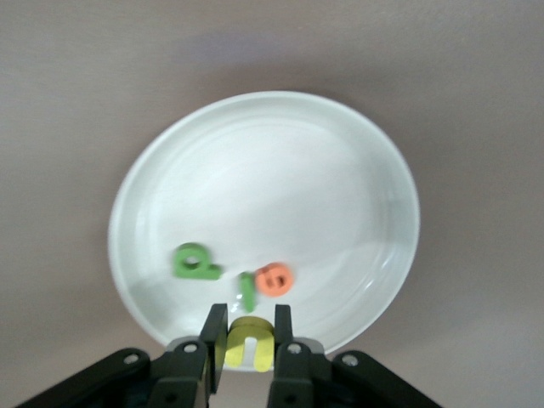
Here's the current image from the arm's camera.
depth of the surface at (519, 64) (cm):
21.9
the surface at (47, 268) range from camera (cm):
22.1
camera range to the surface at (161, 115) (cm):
19.8
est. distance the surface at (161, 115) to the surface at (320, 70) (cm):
10.1
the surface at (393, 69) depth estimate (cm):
20.9
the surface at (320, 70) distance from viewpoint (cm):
20.2
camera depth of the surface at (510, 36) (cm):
21.2
